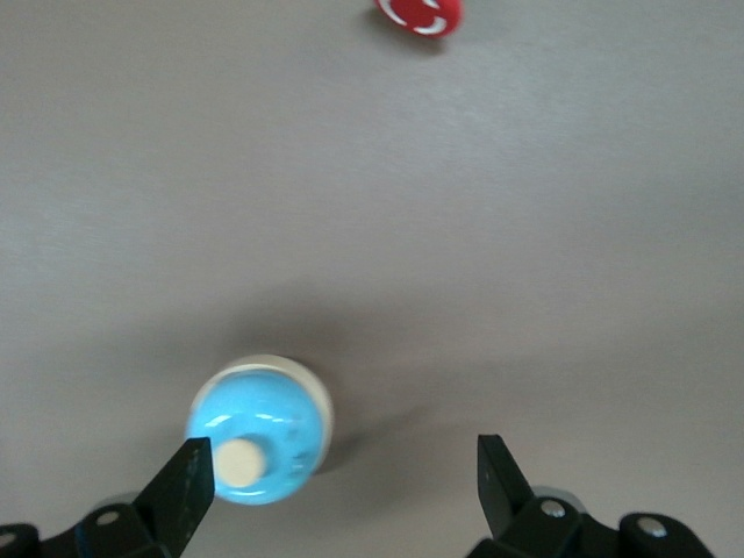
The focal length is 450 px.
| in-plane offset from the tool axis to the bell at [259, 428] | 30 millimeters left; 8 millimeters up |
